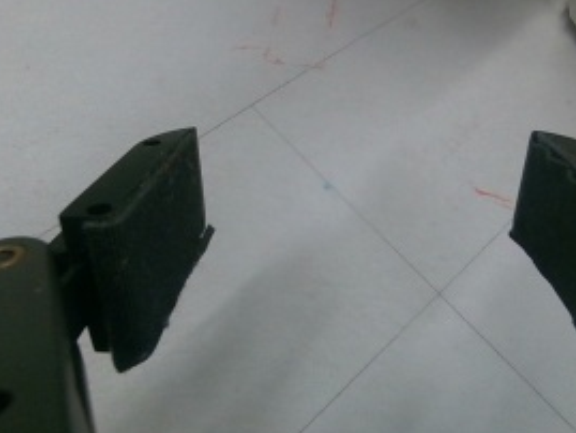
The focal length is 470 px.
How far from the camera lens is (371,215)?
6.01 inches

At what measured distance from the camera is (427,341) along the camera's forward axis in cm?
13.5

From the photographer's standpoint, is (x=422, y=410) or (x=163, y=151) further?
(x=422, y=410)

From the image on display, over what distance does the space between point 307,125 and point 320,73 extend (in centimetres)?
2.5

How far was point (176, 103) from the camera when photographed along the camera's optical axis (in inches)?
6.72

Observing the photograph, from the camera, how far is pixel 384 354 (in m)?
0.13

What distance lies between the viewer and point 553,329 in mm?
136

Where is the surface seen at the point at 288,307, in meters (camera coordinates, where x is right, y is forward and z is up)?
(0.000, 0.139, -0.027)

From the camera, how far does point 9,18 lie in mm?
187

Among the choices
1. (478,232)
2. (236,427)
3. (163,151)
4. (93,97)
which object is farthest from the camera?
(93,97)

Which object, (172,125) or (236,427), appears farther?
(172,125)

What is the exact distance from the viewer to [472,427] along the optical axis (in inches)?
4.89

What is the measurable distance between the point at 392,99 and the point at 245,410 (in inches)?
4.69

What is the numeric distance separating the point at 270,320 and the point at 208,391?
25mm

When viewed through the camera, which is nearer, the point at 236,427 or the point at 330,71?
the point at 236,427

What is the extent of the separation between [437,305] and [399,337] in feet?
0.05

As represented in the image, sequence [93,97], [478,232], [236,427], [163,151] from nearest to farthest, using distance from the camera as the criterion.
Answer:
[163,151], [236,427], [478,232], [93,97]

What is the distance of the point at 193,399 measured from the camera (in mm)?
127

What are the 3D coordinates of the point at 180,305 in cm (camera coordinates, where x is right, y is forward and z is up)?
(-3.1, 13.9, -2.6)

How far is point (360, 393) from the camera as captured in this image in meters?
0.13

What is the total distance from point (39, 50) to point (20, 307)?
0.15 metres

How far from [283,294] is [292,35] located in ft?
0.35

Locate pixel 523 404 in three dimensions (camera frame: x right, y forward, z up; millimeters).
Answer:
(67, 127, -53)
